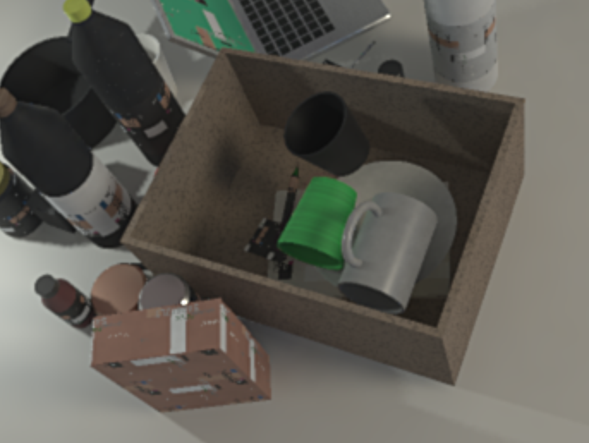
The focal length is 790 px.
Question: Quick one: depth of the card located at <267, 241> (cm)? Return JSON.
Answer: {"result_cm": 107.5}

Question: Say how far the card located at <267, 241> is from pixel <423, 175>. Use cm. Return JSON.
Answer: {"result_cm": 24.0}

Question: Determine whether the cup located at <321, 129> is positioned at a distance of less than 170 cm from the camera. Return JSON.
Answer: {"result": true}

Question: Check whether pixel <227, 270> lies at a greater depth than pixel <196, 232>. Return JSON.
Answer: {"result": false}

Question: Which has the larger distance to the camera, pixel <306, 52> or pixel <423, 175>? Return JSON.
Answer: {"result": "pixel <306, 52>"}

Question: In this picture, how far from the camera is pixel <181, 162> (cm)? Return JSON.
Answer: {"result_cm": 101.6}

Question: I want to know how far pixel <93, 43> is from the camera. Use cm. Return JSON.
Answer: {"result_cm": 98.2}

